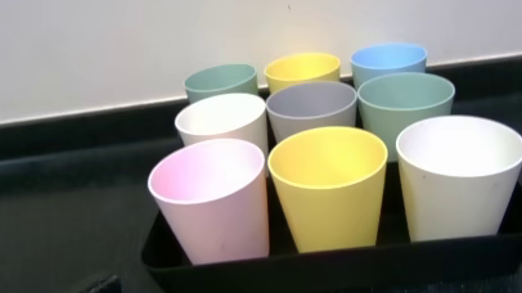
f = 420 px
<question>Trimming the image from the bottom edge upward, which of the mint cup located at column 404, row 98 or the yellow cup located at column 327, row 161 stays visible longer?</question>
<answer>the mint cup</answer>
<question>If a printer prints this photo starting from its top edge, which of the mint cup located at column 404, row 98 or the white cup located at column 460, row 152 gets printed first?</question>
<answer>the mint cup</answer>
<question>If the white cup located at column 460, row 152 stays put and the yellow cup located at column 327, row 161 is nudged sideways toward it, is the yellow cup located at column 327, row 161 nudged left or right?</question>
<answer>right</answer>
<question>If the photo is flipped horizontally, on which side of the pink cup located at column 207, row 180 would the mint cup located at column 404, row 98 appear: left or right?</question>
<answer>left</answer>
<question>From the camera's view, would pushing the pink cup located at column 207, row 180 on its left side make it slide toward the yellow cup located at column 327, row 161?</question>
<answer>yes</answer>
